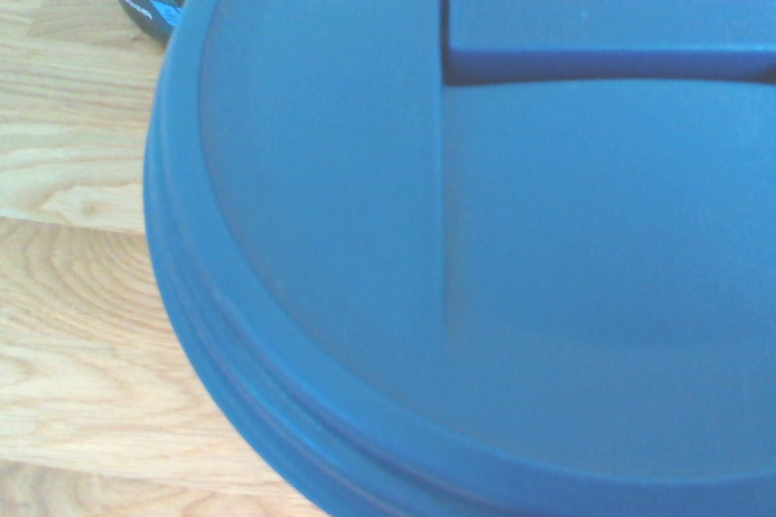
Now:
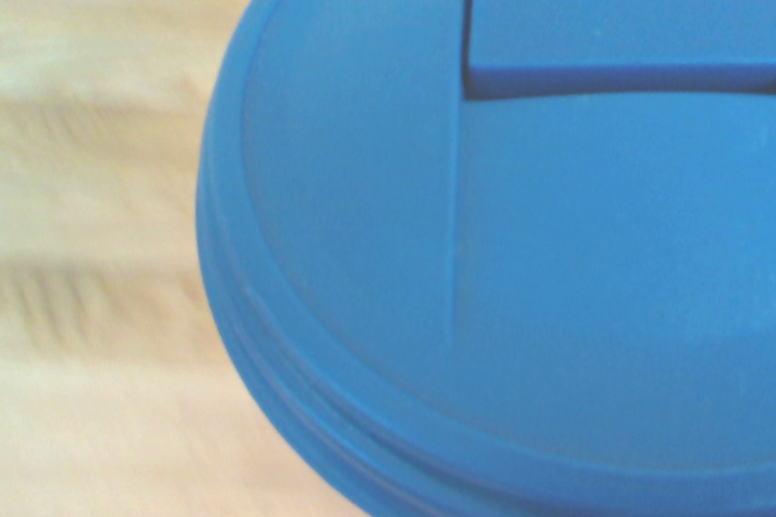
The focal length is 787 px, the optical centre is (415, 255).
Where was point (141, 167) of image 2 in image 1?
[142, 322]
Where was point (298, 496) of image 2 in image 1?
out of view
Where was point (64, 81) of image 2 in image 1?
[53, 189]
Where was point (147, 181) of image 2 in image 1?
[149, 345]
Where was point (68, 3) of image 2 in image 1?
[65, 74]
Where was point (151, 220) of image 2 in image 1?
[151, 404]
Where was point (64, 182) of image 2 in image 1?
[44, 341]
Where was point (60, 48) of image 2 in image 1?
[51, 141]
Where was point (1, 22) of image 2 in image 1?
out of view
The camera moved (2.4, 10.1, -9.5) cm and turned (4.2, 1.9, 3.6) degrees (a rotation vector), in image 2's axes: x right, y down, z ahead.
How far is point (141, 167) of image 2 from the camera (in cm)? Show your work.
Same point in image 1: (142, 322)
Lens distortion: small
With the camera's turn undone = (142, 322) rotated by (-4.2, -1.9, -3.6) degrees = (116, 400)
Disparity in y = 400 - 167 = 233 px
Pixels from centre = 400 - 255 = 145 px
Depth = (focal length × move down - pixels from centre × move ahead) / disparity = (787 × 10.1 - 145 × (-9.5)) / 233 = (7948.7 - (-1377.5)) / 233 = 9326.2 / 233 = 40.0 cm
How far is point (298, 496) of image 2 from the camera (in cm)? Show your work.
Same point in image 1: out of view, so can't triangulate
Depth by eye ≈ 31.3 cm
